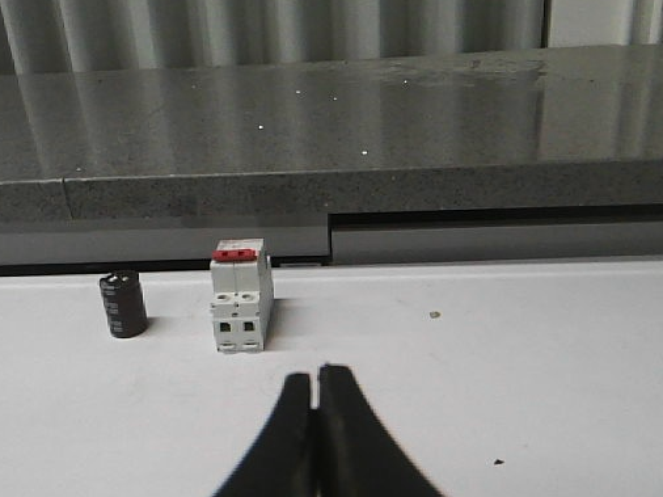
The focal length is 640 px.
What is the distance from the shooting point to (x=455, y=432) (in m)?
0.394

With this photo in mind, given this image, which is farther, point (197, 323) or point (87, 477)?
point (197, 323)

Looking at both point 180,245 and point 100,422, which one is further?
point 180,245

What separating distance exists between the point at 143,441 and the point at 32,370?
0.434ft

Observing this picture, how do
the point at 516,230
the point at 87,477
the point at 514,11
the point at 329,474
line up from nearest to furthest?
the point at 329,474 → the point at 87,477 → the point at 516,230 → the point at 514,11

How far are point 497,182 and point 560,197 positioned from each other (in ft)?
0.183

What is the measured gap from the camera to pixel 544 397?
0.421 metres

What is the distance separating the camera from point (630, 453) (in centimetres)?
37.5

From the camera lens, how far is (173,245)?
1.951ft

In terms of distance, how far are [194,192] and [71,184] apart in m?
0.107

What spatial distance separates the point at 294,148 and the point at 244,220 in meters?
0.089

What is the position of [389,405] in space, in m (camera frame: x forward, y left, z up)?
(0.418, -0.037, -0.101)

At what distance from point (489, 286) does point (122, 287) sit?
0.302 metres

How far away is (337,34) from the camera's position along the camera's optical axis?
1061mm

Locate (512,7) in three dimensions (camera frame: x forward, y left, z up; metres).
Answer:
(1.035, -0.287, 0.382)

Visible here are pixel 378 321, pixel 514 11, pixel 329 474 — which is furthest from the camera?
pixel 514 11

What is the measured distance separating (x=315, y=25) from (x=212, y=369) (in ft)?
2.418

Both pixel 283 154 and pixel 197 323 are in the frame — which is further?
pixel 283 154

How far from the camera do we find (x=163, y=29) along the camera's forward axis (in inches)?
41.47

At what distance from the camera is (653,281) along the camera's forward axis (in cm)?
55.3

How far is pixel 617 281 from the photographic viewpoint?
555 millimetres

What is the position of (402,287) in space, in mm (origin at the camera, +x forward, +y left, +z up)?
(562, -62, -34)

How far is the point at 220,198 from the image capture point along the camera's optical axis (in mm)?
565
